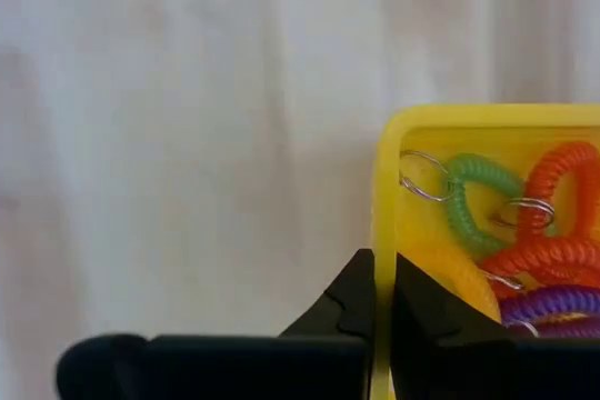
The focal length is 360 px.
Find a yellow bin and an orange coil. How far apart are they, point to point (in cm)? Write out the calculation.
Yellow bin: pixel (502, 139), depth ≈ 12.8 cm
Orange coil: pixel (575, 260), depth ≈ 12.4 cm
Difference in the image plane ≈ 4.9 cm
Depth difference = 12.8 - 12.4 = 0.4 cm
Distance = √(difference in the image plane² + depth difference²) = √(4.9² + 0.4²) = 4.9 cm
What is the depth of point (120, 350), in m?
0.034
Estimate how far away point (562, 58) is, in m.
0.151
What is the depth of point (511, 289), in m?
0.127
